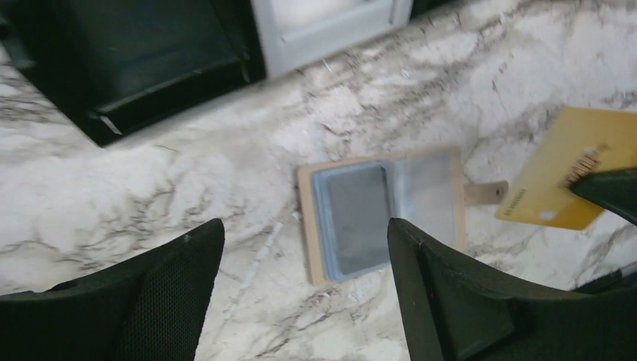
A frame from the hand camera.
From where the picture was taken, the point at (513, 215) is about 19.9 cm away.
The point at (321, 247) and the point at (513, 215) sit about 14.8 cm from each other.
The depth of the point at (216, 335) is 26.7 cm.
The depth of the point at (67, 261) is 23.3 cm.
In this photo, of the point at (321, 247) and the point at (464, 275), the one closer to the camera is the point at (464, 275).
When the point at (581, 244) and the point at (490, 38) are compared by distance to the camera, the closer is the point at (490, 38).
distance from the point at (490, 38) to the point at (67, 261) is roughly 41.1 cm
